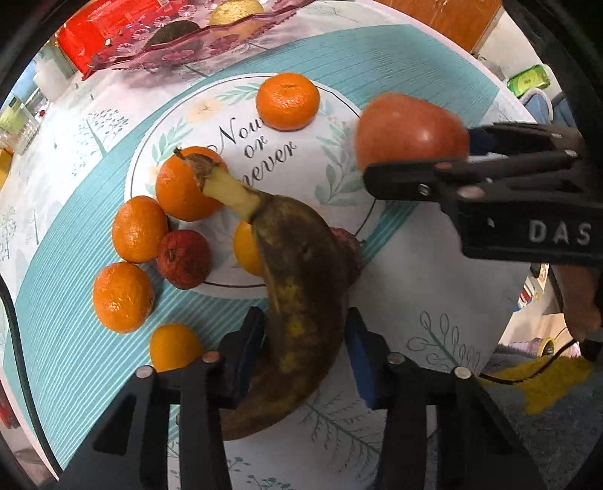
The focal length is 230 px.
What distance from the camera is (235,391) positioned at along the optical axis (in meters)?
0.064

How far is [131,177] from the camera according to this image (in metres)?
0.143

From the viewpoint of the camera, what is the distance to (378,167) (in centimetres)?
9.8

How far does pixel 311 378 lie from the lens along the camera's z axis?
0.095 metres

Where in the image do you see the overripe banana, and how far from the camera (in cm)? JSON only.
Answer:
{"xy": [301, 301], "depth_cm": 8.7}

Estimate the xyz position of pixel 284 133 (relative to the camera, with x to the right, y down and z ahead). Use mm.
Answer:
(-12, -91, 157)

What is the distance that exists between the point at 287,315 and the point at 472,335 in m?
0.147

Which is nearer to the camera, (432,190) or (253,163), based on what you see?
(432,190)

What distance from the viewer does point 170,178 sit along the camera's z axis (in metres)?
0.107

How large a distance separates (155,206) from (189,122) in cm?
9.5

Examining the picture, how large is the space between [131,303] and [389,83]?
0.291 meters

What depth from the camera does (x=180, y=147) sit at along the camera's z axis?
150 millimetres

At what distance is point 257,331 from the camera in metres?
0.102

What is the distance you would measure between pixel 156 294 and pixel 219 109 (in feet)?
0.509

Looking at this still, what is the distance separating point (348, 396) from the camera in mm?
121

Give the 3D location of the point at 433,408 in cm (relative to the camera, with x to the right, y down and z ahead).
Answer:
(9.7, 11.1, 12.0)

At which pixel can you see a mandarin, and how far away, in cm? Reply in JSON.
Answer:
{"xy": [185, 185], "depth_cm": 10.8}

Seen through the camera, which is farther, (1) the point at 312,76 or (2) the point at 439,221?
(1) the point at 312,76

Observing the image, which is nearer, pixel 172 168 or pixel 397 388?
pixel 397 388
